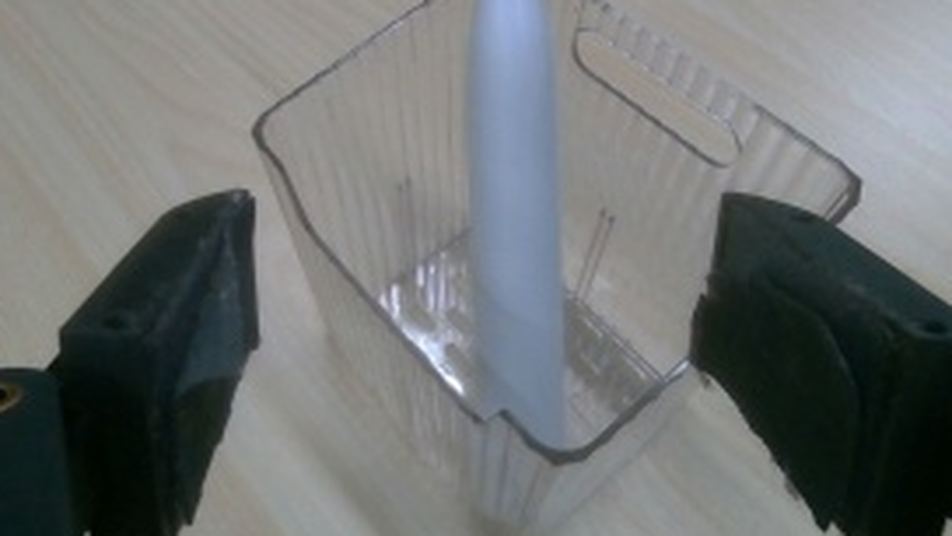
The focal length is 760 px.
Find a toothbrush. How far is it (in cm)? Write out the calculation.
Position in the image: (512, 92)
Edges: (467, 110), (554, 107)
Size in the image = √((554 − 467)² + (110 − 107)²) = 87 px
Real size ≈ 2.2 cm
Depth = focal length × real size / size in the image = 760 × 2.2 / 87 = 19.2 cm
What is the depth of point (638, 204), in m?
0.224
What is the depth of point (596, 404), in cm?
24.9
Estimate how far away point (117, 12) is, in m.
0.376
